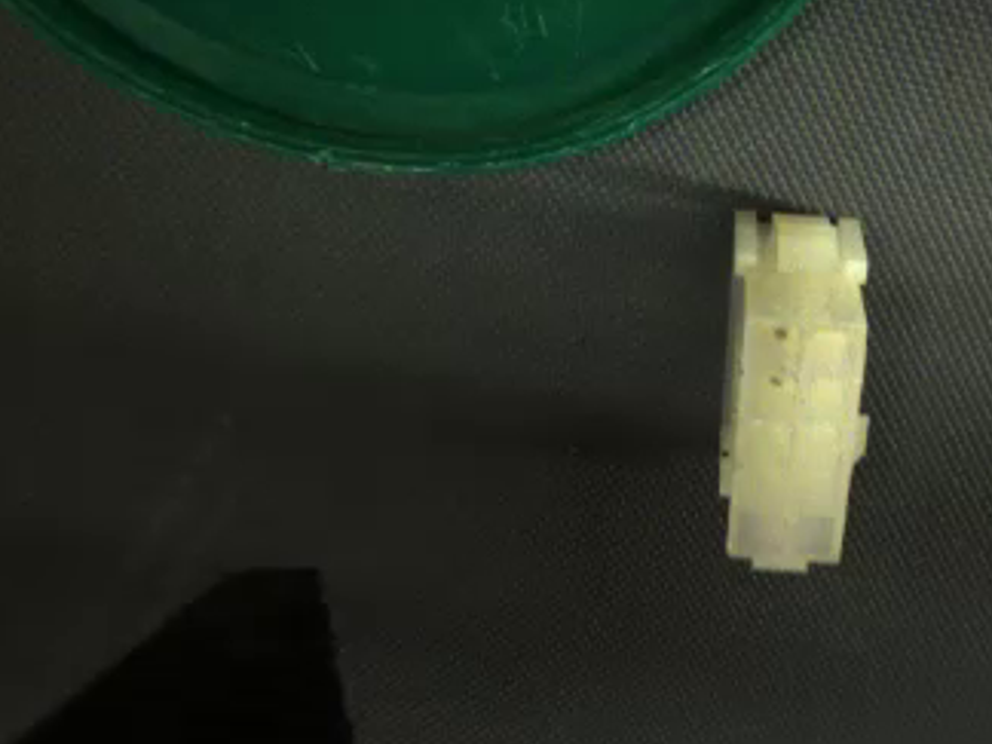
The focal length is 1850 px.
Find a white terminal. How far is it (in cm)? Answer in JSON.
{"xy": [806, 512], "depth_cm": 16.9}
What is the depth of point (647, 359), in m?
0.178
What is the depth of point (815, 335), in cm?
16.2
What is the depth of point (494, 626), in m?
0.190
